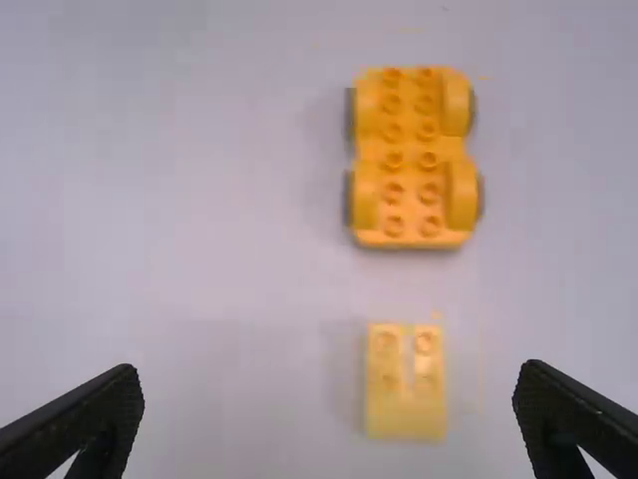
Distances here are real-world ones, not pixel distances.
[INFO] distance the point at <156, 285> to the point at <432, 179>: 15 centimetres
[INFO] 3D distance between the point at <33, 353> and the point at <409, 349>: 19 centimetres
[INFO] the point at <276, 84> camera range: 23 centimetres
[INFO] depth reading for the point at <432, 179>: 18 centimetres
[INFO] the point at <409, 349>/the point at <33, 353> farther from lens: the point at <33, 353>
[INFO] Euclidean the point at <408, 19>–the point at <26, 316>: 27 centimetres
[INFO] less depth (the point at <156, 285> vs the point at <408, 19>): the point at <156, 285>
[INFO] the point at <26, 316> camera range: 20 centimetres
